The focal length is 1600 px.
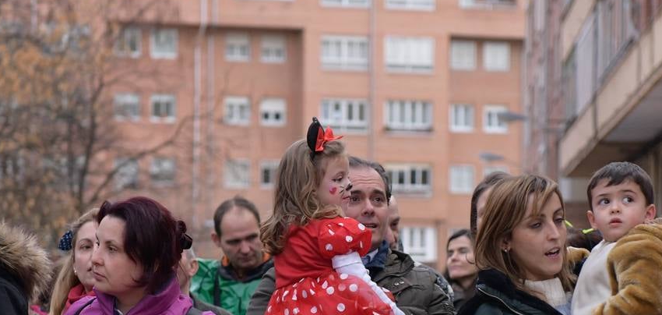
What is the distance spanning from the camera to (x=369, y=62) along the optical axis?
79599 mm

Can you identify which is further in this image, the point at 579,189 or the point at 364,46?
the point at 364,46

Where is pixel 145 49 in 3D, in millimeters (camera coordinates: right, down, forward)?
(-8527, -4950, 73911)

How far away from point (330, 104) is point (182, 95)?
7238mm

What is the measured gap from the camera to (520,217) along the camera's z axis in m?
5.96

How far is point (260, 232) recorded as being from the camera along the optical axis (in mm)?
6722

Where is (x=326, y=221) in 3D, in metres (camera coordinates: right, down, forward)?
(-0.02, 0.26, 6.56)

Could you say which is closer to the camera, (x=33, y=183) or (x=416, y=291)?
(x=416, y=291)

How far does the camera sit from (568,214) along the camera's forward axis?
142ft

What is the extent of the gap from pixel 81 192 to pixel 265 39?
4215 centimetres

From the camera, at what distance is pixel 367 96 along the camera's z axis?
79.4 m

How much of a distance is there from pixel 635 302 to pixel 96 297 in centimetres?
240

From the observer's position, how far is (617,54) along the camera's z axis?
30.1 m

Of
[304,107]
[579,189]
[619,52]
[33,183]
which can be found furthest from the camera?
[304,107]

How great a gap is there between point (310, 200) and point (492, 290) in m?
1.06

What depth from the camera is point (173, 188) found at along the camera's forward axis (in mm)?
43261

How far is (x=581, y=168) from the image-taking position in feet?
130

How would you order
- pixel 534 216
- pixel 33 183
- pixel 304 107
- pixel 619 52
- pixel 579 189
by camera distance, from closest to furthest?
pixel 534 216
pixel 619 52
pixel 33 183
pixel 579 189
pixel 304 107

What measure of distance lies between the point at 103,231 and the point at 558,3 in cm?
3933

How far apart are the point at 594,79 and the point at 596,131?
1.32 meters

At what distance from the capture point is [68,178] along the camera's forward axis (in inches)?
1511

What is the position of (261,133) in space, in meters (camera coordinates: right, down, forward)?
(-3.46, -1.18, 79.77)

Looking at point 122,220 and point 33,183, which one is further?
point 33,183
